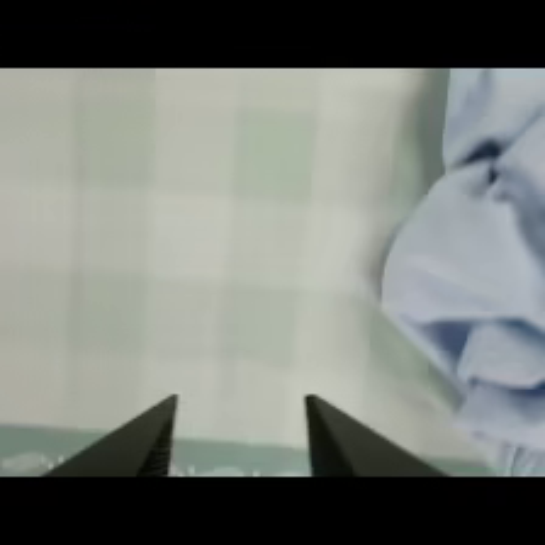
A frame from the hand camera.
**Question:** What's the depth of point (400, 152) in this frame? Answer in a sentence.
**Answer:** From the lens, point (400, 152) is about 28.8cm away.

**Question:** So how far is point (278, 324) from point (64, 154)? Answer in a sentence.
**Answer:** Point (278, 324) and point (64, 154) are 14.1cm apart.

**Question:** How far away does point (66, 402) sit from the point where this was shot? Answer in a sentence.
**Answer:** The distance from the camera to point (66, 402) comes out to 30.8cm.

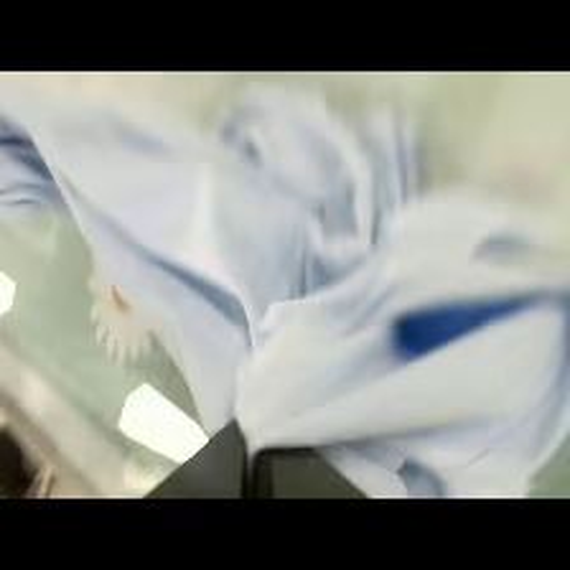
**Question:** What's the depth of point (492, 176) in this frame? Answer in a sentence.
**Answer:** From the lens, point (492, 176) is about 32.0cm away.

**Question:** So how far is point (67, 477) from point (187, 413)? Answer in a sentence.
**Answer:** Point (67, 477) and point (187, 413) are 21.2cm apart.

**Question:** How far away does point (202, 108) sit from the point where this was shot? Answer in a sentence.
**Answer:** The distance from the camera to point (202, 108) comes out to 46.4cm.

